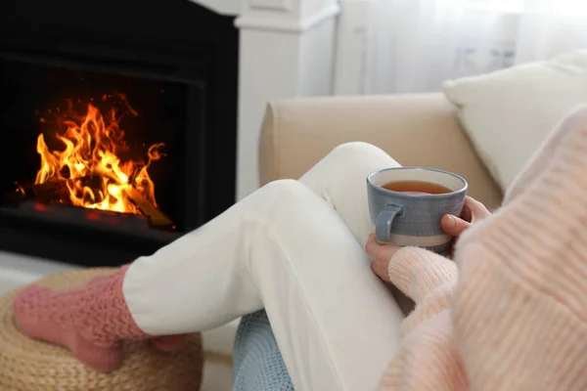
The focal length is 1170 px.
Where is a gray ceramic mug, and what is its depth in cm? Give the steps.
Position in the image: (414, 207)
Endpoints: (369, 208), (462, 205)
Size in pixels = √((462 − 369)² + (208 − 205)²) = 93 px
Actual size ≈ 11.0 cm
Depth = focal length × actual size ÷ size in pixels = 1170 × 11.0 ÷ 93 = 138.4 cm
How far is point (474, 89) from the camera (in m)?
1.805
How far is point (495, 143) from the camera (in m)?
1.744
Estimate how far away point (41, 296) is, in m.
1.744
